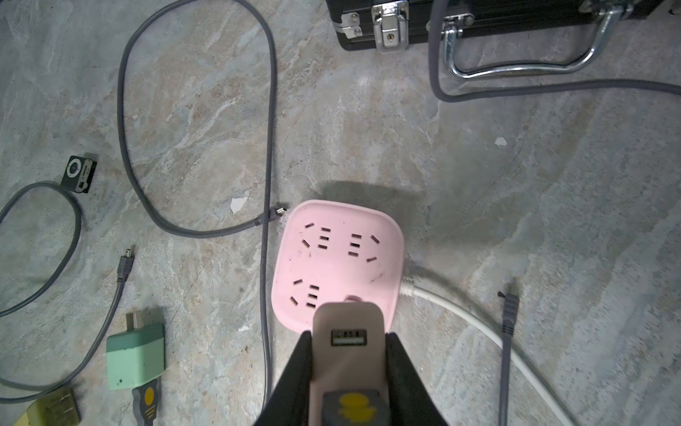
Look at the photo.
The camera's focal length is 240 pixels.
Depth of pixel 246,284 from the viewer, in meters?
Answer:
0.233 meters.
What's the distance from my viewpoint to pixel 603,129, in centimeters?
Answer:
18.5 centimeters.
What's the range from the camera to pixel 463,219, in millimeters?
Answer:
197 millimeters.
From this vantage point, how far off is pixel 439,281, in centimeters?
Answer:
19.5 centimeters.
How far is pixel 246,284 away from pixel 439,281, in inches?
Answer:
7.0 inches.
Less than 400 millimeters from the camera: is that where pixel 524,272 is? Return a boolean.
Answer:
True
